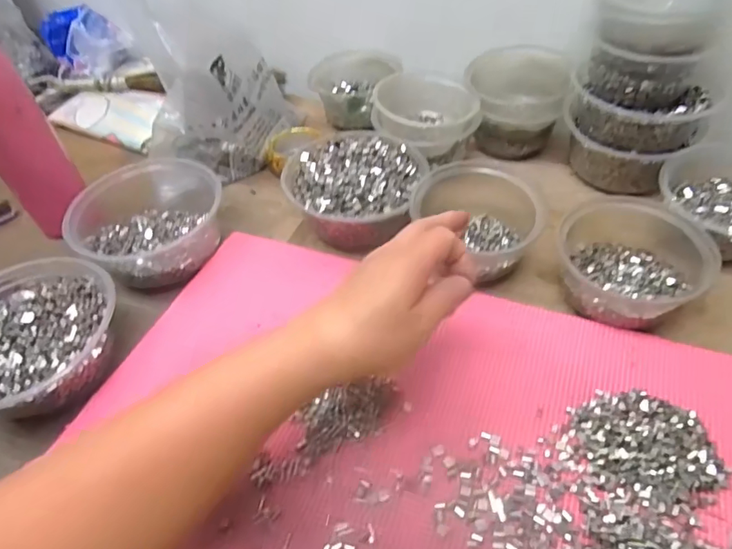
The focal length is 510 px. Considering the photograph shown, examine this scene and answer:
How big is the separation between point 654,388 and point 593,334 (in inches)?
2.23

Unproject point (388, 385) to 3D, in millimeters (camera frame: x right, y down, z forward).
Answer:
(17, 81, 372)

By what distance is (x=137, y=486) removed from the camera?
0.764 feet

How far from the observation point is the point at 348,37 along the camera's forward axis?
79.1 centimetres

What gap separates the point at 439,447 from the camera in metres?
0.339

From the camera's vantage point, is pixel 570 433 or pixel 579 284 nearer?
pixel 570 433

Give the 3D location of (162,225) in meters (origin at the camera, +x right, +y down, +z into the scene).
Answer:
(-0.199, -0.048, 0.499)

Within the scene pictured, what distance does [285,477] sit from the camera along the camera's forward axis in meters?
0.333

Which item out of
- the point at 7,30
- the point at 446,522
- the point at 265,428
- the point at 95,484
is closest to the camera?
the point at 95,484

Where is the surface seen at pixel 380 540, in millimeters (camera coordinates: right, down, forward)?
(9, 160, 305)

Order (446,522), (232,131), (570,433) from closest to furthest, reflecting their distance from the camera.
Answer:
(446,522)
(570,433)
(232,131)

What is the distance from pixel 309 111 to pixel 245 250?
0.273 metres

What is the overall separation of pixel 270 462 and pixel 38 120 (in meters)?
0.386

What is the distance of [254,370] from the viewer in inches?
10.54

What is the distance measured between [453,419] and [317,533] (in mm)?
115

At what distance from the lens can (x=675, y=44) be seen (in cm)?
43.5

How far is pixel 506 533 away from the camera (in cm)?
30.1

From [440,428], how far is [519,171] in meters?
0.336

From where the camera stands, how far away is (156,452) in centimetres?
23.9

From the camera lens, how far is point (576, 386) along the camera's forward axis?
36.5cm

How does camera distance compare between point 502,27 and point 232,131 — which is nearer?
point 232,131

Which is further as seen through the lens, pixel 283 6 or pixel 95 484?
pixel 283 6

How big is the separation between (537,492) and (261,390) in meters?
0.186
